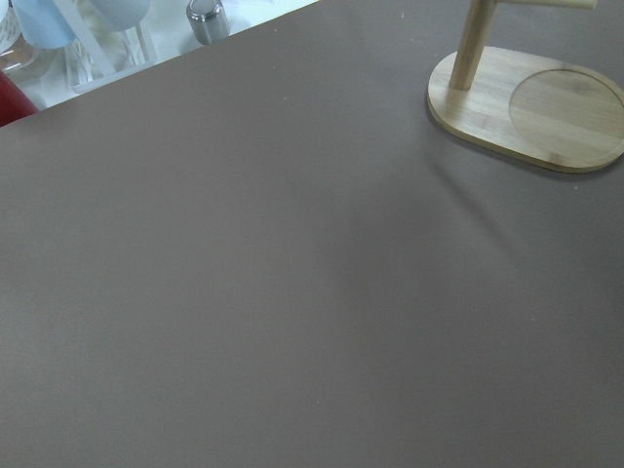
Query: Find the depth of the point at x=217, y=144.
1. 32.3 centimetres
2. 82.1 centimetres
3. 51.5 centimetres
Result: 3
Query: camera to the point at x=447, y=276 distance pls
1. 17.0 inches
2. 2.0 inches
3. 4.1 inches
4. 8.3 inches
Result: 1
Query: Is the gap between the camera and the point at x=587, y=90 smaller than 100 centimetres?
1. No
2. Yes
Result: 2
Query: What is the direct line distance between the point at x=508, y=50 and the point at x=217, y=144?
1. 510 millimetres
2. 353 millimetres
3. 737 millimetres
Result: 2
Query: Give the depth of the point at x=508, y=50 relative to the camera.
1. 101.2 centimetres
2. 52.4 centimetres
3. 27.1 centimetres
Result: 2
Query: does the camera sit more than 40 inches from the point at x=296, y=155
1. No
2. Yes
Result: 1
